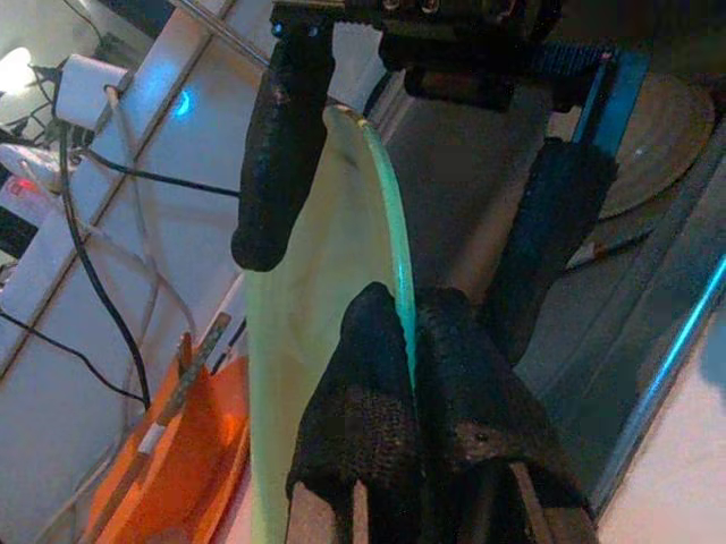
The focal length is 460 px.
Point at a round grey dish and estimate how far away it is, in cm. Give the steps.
Location: (653, 147)
Endpoints: (641, 205), (686, 83)
Size in the image = √((686 − 641)² + (205 − 83)²) = 130 px
Actual size ≈ 11.4 cm
Depth = focal length × actual size ÷ size in the image = 460 × 11.4 ÷ 130 = 40.3 cm
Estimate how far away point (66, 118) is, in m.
0.440
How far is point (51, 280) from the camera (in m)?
0.461
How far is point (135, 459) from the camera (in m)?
0.324
